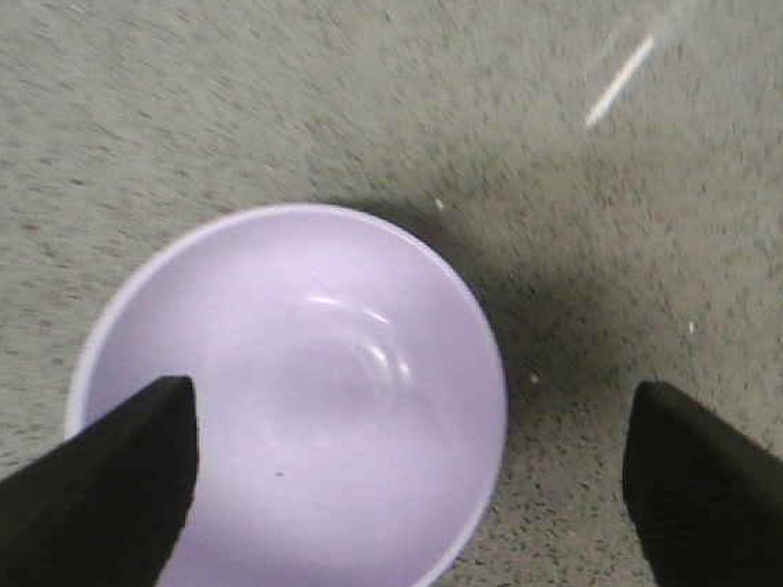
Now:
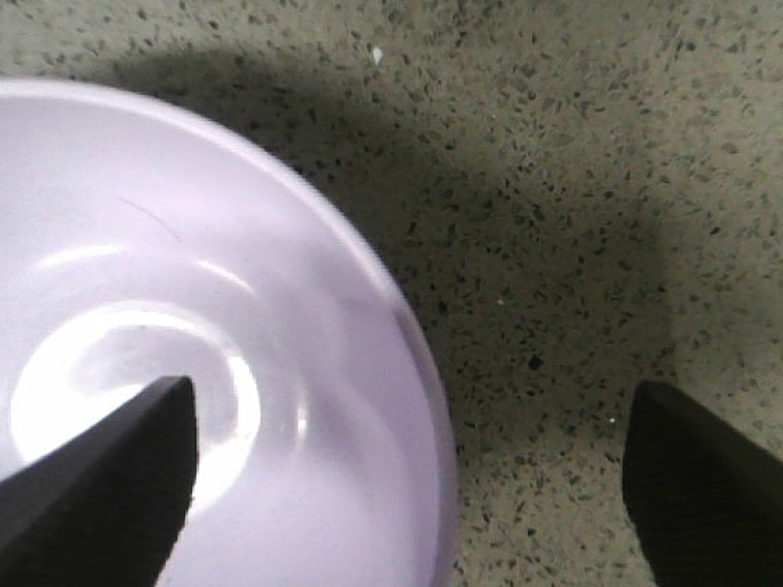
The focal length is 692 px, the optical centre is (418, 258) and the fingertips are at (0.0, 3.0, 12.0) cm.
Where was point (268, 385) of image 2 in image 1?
[394, 381]
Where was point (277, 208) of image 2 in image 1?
[406, 264]
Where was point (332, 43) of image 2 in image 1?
[415, 198]
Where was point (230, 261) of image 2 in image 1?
[375, 305]
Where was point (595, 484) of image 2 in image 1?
[575, 455]
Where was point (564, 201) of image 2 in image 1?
[546, 283]
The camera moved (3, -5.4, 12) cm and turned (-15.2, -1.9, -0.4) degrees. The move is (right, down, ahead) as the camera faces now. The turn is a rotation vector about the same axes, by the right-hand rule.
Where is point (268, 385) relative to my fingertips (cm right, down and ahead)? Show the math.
Match in image 1: (394, 381)
Lens distortion: small
With the camera's turn undone = (394, 381) rotated by (15.2, 1.9, 0.4) degrees = (417, 196)
Disparity in y = 196 - 385 = -189 px
Pixels from centre = 196 - 258 = -62 px
Depth = (focal length * move down - pixels from centre * move ahead) / disparity = (692 * (-5.4) - (-62) * 12) / (-189) = (-3736.8 - (-744)) / (-189) = -2992.8 / (-189) = 15.8 cm
Right of the camera = (x - centre x) * depth / focal length = (268 - 418) * 15.8 / 692 = -3.4 cm
Down from the camera = (y - centre y) * depth / focal length = (385 - 258) * 15.8 / 692 = 2.9 cm
From the fingertips = (right, down, depth) - fingertips = (-3.4, 2.9, 15.8) - (0.0, 3.0, 12.0) = (-3.4, -0.1, 3.8) cm
Between the fingers? no
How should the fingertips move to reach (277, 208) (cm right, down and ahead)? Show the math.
Match in image 1: (406, 264)
Lens distortion: small
With the camera's turn undone = (406, 264) rotated by (15.2, 1.9, 0.4) degrees = (430, 76)
Disparity in x = 430 - 277 = 153 px
Pixels from centre = 430 - 418 = 12 px
Depth = (focal length * move right - pixels from centre * move ahead) / disparity = (692 * 3 - 12 * 12) / 153 = (2076 - 144) / 153 = 1932 / 153 = 12.6 cm
Right of the camera = (x - centre x) * depth / focal length = (277 - 418) * 12.6 / 692 = -2.6 cm
Down from the camera = (y - centre y) * depth / focal length = (208 - 258) * 12.6 / 692 = -0.9 cm
From the fingertips = (right, down, depth) - fingertips = (-2.6, -0.9, 12.6) - (0.0, 3.0, 12.0) = (-2.6, -3.9, 0.6) cm
Between the fingers? no
